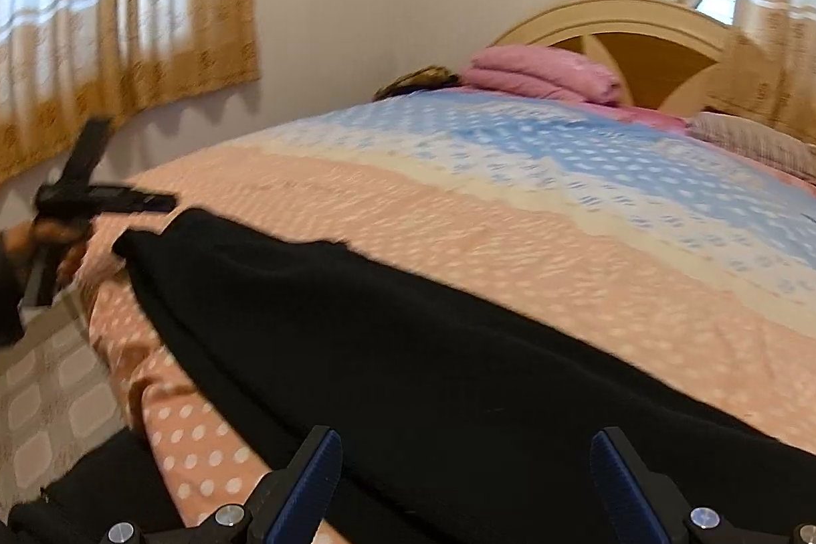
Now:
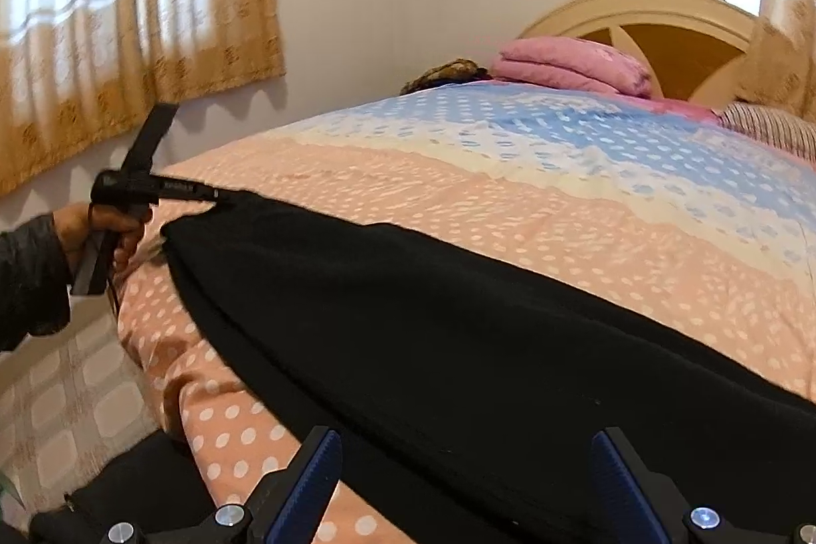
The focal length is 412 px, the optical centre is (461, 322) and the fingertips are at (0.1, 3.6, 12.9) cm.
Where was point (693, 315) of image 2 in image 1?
[613, 326]
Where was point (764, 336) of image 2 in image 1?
[688, 346]
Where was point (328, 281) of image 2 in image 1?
[272, 291]
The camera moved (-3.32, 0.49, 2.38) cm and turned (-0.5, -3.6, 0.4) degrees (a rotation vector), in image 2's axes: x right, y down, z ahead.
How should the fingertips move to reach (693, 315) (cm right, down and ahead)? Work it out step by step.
Match in image 1: (613, 326)
Lens distortion: too large to triangulate
Depth ≈ 25.9 cm
Right of the camera ≈ 16.5 cm
Down from the camera ≈ -0.5 cm
Offset = (right, down, depth) − fingertips = (16.5, -0.5, 25.9) − (0.1, 3.6, 12.9) = (16.4, -4.1, 13.0) cm
Would closing now pinch that exact spot? no
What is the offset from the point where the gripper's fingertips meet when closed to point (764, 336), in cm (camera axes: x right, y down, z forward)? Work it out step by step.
Match in image 1: (688, 346)
Lens distortion: too large to triangulate
Depth ≈ 24.0 cm
Right of the camera ≈ 22.1 cm
Down from the camera ≈ 1.0 cm
Offset = (right, down, depth) − fingertips = (22.1, 1.0, 24.0) − (0.1, 3.6, 12.9) = (22.0, -2.6, 11.1) cm
Would closing now pinch that exact spot? no
